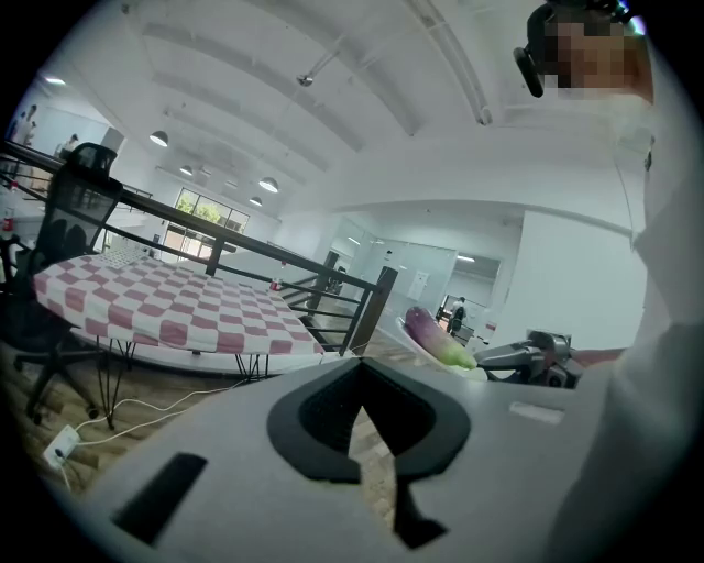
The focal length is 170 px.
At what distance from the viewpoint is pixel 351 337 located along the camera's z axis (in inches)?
78.07

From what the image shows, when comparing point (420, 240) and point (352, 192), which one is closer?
point (352, 192)

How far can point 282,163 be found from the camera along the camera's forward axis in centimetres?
431.6

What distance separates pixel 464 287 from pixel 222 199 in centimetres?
928.0

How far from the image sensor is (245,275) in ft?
3.531

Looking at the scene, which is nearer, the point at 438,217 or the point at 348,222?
the point at 438,217

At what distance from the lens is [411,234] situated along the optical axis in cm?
449.5

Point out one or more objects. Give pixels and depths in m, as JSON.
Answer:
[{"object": "eggplant", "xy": [435, 337], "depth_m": 0.207}]

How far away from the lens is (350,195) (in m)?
3.173

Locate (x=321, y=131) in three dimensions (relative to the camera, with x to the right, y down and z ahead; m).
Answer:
(-0.796, -3.432, 3.038)

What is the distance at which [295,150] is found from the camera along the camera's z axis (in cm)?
364.6

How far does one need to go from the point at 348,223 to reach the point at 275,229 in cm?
285.8

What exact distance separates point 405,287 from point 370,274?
129.6cm

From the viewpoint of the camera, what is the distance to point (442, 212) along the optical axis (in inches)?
146.81

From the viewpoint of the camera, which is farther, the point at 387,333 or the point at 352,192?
the point at 387,333

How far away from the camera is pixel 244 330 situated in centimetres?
54.0

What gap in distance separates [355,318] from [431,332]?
1793mm

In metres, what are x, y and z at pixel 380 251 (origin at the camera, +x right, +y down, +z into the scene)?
(0.747, -0.920, 5.183)
